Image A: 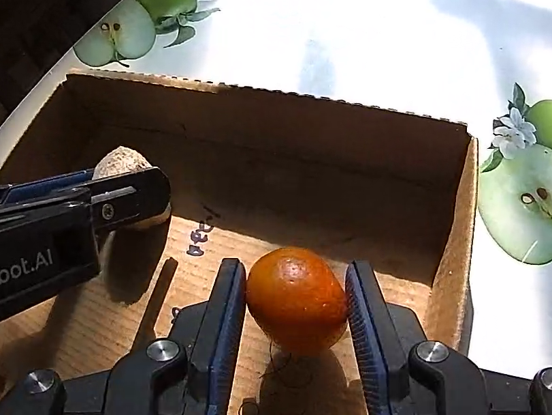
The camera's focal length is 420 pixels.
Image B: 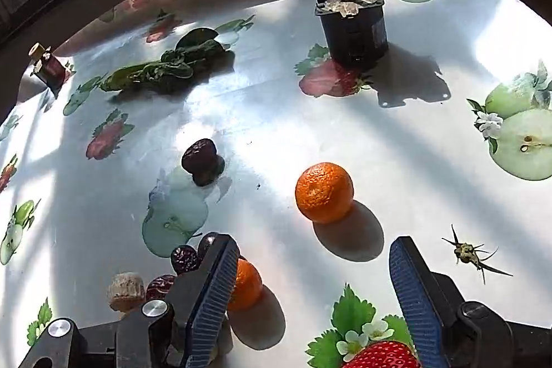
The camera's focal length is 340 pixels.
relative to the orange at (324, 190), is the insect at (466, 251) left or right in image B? right
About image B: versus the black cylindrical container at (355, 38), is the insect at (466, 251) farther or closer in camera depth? closer
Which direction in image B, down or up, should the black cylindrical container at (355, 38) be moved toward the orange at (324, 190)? down
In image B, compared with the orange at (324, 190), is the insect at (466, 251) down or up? down
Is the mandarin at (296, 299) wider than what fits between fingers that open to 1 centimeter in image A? yep
